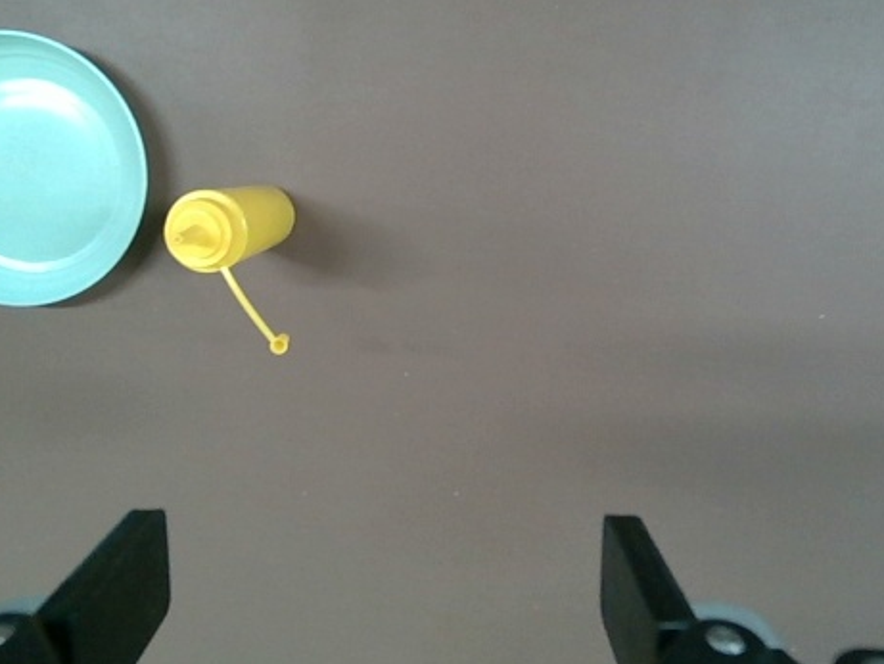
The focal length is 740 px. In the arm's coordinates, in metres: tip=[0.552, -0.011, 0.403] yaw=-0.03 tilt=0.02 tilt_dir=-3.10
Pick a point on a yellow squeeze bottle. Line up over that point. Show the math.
Yellow squeeze bottle: at (215, 229)
Spot straight below the gripper: (431, 276)
Gap right in the image ≈ -0.116 m
Gap up in the image ≈ 0.048 m
Image right, in the arm's axes = (cos(yaw), sin(yaw)) = (cos(-0.03), sin(-0.03)) = (1.000, -0.030)
Image up, in the arm's axes = (-sin(yaw), cos(yaw)) = (0.030, 1.000)
Move = gap right × image right + gap up × image up = -0.116 × (1.000, -0.030) + 0.048 × (0.030, 1.000) = (-0.115, 0.051) m
Goal = tip + move = (0.552, -0.011) + (-0.115, 0.051) = (0.437, 0.040) m
Length of the move = √((-0.115)² + 0.051²) = 0.126 m
Already lined up (within 0.02 m)? 0.126 ≥ 0.02, so no
